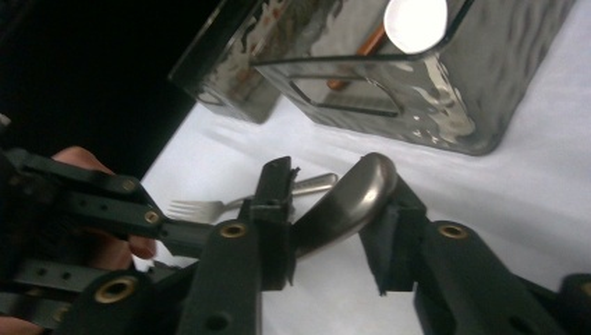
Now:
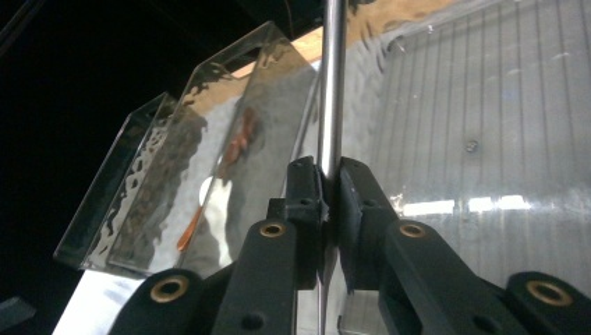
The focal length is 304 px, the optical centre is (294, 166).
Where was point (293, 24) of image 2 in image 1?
out of view
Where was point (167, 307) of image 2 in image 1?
on the gripper
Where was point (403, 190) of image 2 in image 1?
out of view
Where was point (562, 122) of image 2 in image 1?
out of view
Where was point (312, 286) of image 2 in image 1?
on the gripper
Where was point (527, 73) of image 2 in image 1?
out of view
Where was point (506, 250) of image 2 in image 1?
out of view
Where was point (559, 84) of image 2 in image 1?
out of view
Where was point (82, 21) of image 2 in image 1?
out of view
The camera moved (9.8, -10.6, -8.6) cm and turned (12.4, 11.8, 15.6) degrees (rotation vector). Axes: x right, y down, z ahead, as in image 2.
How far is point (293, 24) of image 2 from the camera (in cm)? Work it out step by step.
Same point in image 1: out of view, so can't triangulate
Depth ≈ 153.7 cm
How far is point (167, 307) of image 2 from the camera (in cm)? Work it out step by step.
Same point in image 1: it moves with the camera, so can't triangulate
Depth ≈ 5.1 cm
